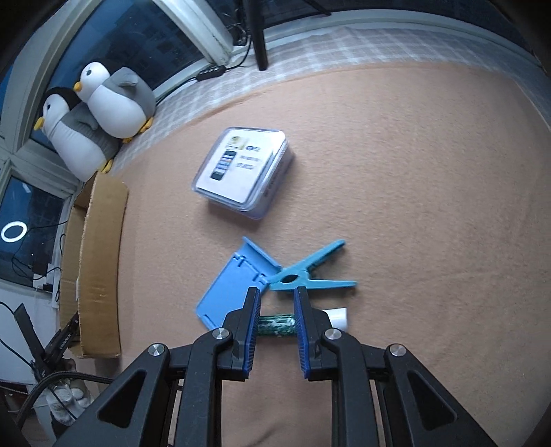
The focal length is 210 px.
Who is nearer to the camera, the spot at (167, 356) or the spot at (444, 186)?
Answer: spot at (167, 356)
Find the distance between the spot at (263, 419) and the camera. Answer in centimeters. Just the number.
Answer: 12.0
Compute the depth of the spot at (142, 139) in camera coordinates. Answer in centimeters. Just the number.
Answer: 31.4
